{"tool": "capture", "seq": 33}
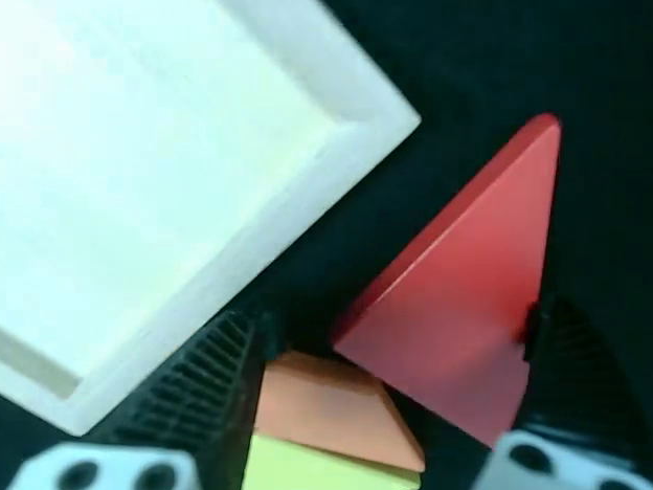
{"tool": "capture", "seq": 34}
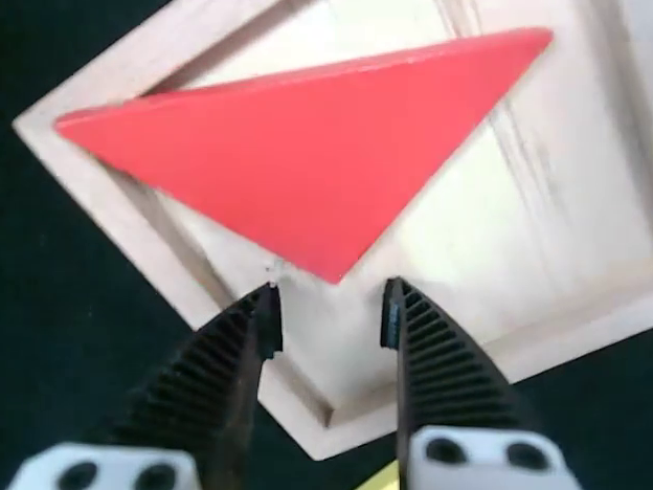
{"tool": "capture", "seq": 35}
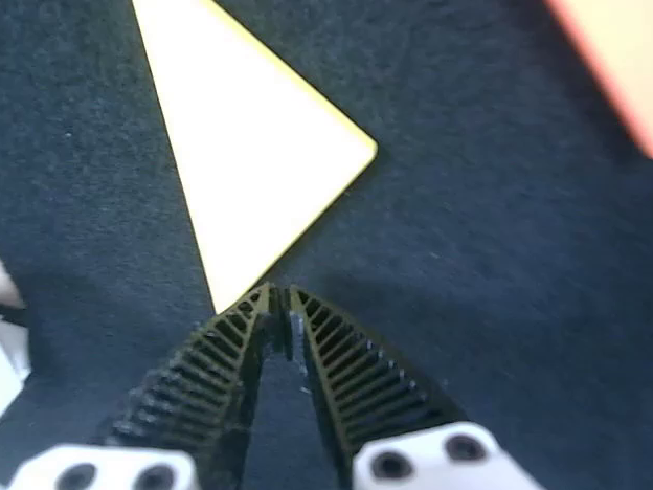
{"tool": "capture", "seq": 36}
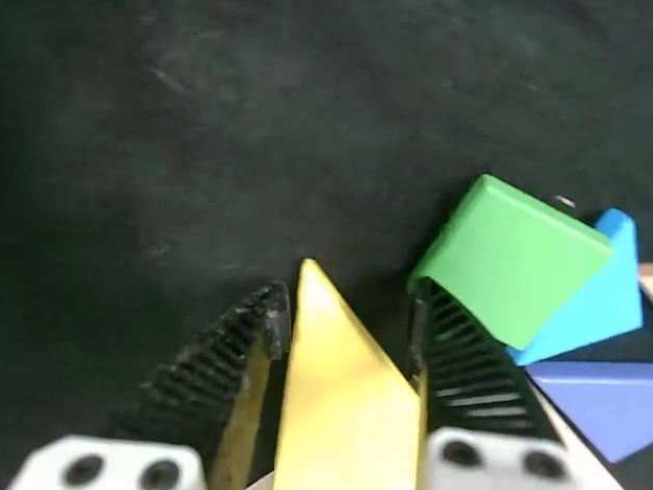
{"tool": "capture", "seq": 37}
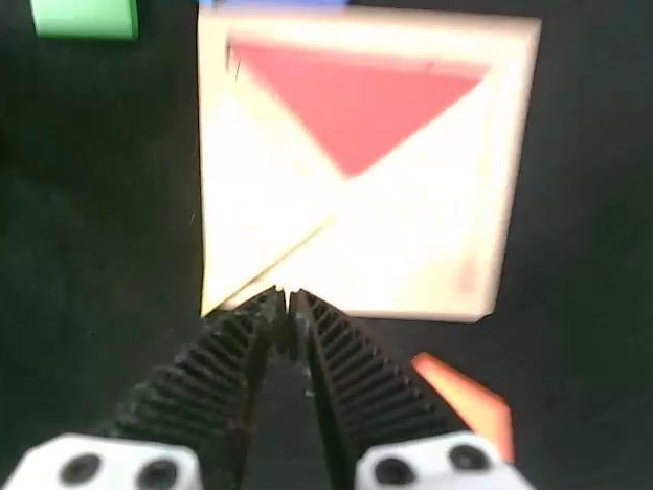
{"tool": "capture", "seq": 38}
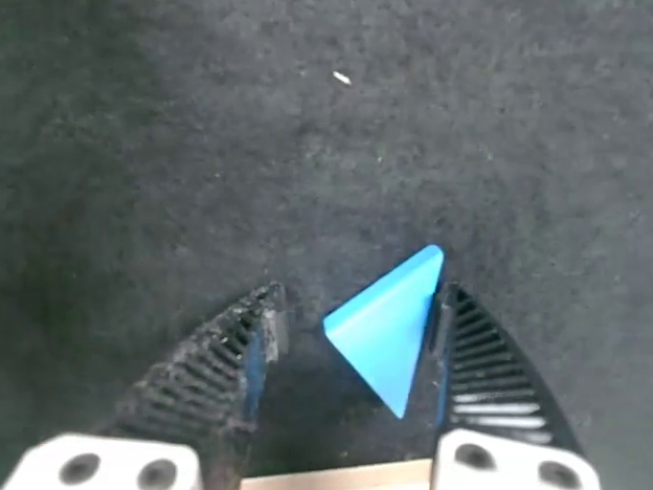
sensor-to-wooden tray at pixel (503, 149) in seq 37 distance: 19.1 cm
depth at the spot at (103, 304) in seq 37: 20.9 cm
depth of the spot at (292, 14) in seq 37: 17.2 cm
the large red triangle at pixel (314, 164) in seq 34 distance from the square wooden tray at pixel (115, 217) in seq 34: 4.9 cm
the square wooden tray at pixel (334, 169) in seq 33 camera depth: 10.2 cm
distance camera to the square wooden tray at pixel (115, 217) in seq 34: 11.3 cm
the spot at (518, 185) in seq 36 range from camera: 11.4 cm
